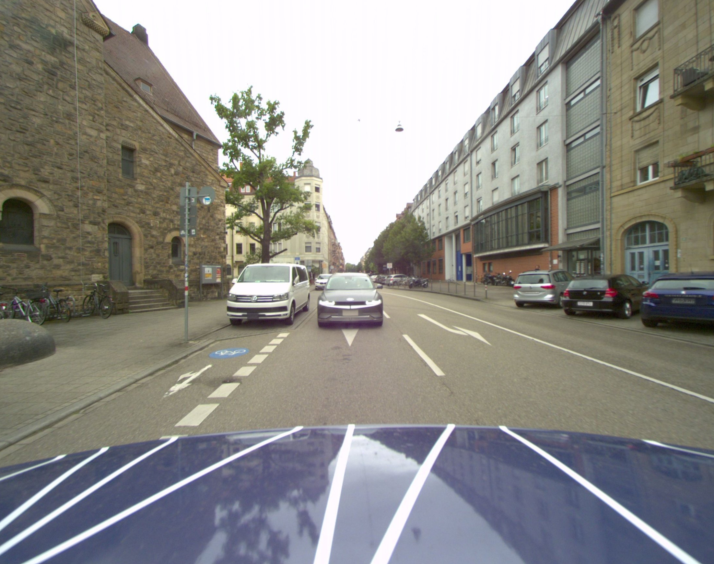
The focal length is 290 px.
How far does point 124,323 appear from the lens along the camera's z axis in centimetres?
937

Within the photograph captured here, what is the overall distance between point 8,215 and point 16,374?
23.9ft

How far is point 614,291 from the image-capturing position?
9341mm

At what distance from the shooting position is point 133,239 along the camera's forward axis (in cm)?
1276

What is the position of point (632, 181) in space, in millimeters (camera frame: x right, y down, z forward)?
(13983, -5134, 15178)

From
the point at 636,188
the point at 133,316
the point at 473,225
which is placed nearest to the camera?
the point at 133,316

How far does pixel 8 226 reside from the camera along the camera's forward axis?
886 centimetres

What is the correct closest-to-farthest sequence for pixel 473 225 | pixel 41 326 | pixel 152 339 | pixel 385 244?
pixel 152 339
pixel 41 326
pixel 473 225
pixel 385 244

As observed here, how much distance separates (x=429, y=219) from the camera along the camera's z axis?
5511cm

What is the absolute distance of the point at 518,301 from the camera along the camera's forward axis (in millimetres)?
13093

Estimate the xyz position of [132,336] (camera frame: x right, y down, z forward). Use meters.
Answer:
(-5.95, 1.43, 7.72)

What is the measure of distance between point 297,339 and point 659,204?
57.4 ft

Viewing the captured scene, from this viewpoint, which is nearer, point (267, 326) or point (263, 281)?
point (267, 326)

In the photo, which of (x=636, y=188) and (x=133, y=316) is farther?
(x=636, y=188)

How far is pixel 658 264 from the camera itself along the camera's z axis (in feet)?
47.2

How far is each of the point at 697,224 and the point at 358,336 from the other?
48.4 feet

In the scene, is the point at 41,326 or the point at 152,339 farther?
the point at 41,326

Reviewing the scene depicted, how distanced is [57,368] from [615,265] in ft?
73.8

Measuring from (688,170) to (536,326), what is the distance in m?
10.2

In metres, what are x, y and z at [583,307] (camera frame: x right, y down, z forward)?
(7.47, 0.83, 9.90)

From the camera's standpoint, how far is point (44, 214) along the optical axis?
933 cm

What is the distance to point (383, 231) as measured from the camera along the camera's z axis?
73.2 metres

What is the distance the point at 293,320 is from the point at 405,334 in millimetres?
4383
